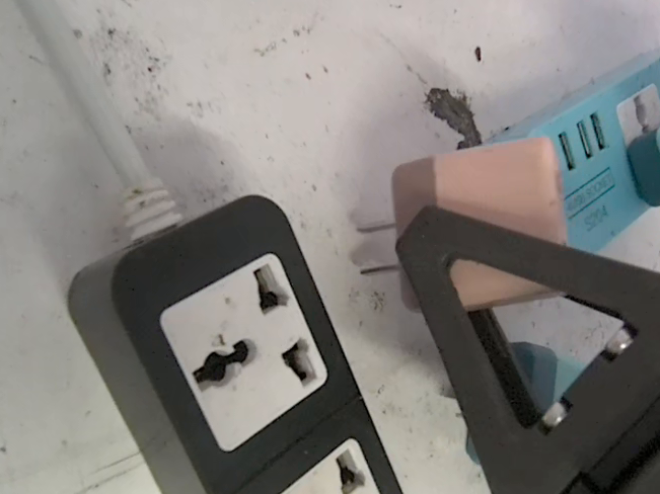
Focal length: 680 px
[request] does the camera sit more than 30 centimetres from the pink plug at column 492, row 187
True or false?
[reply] False
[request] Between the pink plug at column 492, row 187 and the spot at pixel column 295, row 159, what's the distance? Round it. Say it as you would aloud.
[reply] Six centimetres
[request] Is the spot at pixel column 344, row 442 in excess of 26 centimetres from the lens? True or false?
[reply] False
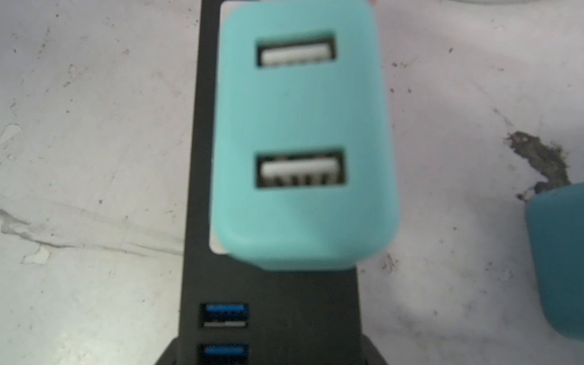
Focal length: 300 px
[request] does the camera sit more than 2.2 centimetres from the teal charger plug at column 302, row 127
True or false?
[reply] True
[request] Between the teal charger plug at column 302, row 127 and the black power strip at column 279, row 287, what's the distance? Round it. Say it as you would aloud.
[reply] Five centimetres
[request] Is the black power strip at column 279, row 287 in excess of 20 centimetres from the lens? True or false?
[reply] False
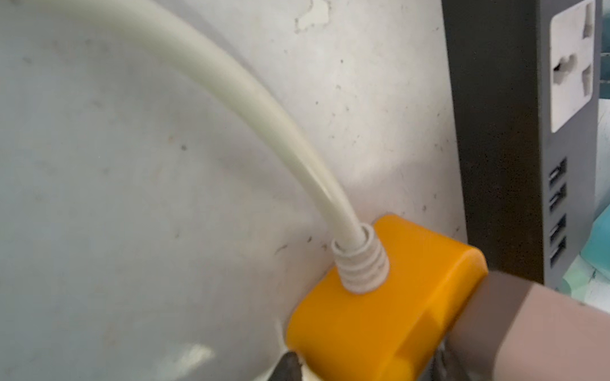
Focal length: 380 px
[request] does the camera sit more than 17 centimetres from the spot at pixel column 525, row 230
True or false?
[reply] False
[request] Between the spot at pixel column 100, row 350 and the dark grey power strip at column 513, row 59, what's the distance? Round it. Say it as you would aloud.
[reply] Twelve centimetres
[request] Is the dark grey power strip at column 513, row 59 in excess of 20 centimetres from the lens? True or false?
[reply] False
